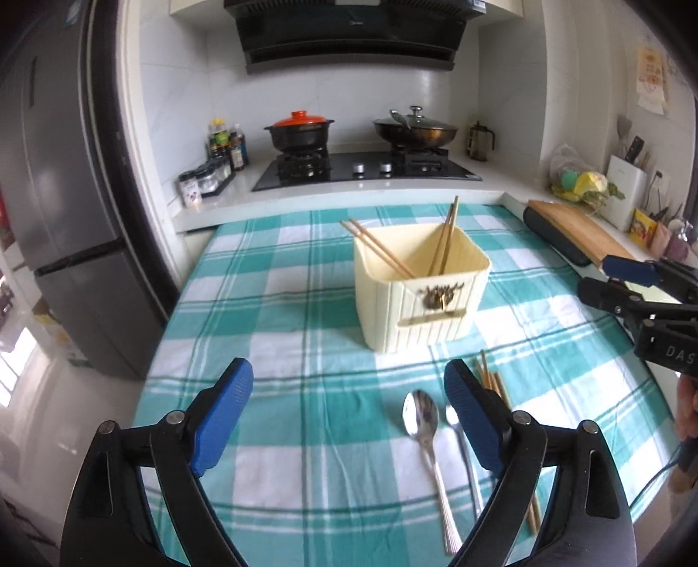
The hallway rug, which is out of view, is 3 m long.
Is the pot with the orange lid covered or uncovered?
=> Covered
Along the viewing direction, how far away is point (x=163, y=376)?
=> 13.0 inches
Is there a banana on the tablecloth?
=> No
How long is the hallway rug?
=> 3 m
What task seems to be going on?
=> Sorting utensils into a container
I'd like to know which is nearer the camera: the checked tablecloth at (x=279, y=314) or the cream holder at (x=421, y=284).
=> the cream holder
